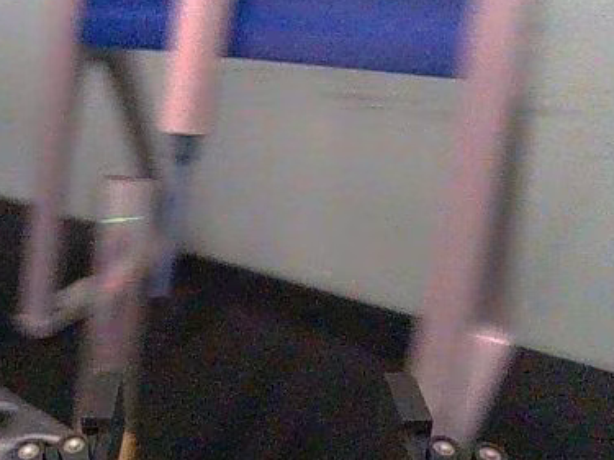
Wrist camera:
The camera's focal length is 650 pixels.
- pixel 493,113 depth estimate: 296 millimetres
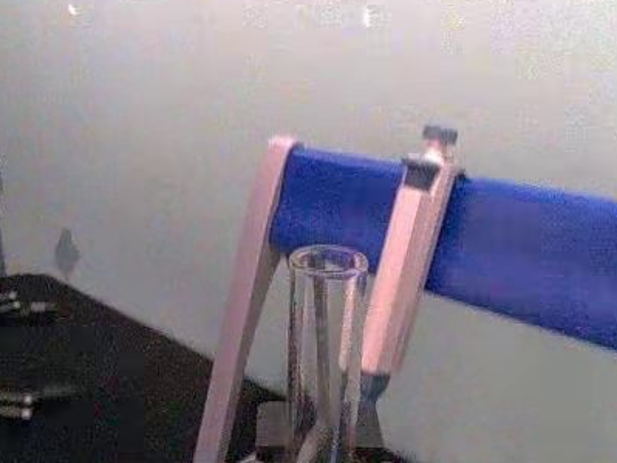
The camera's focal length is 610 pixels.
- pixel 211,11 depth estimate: 585 millimetres
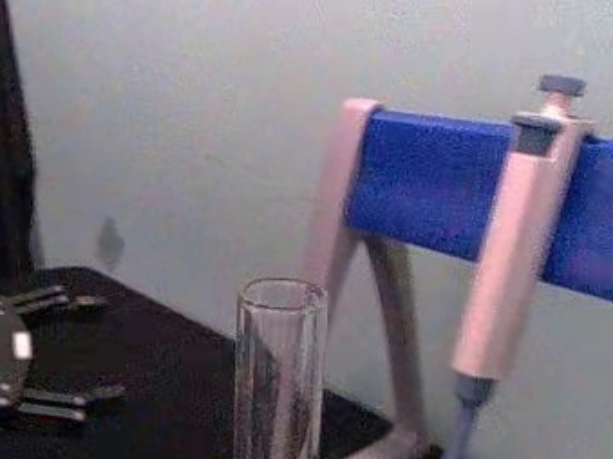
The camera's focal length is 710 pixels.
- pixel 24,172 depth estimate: 986 millimetres
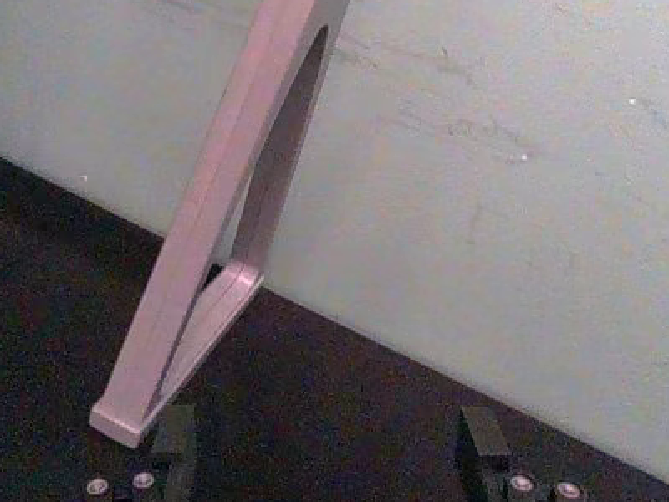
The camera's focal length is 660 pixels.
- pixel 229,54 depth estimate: 402 millimetres
